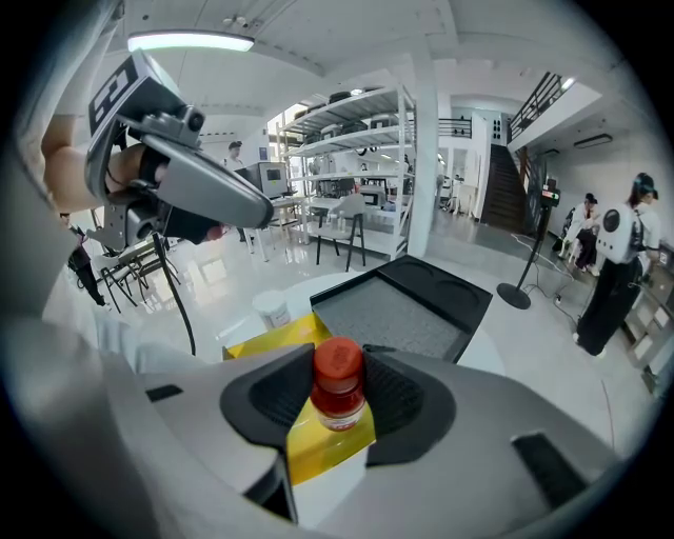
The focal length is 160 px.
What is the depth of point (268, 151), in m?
4.83
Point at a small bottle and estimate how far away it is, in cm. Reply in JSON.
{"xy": [339, 383], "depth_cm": 8.1}
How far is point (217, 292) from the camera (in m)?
1.60
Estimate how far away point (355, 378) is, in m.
0.08
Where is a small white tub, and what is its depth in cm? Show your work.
Position in the image: (276, 307)
Edges: (256, 313), (287, 305)
Span in the image = √((287 − 256)² + (313 − 305)²) = 32 px
True span ≈ 5.2 cm
Depth = focal length × true span ÷ span in the image = 160 × 5.2 ÷ 32 = 26.0 cm
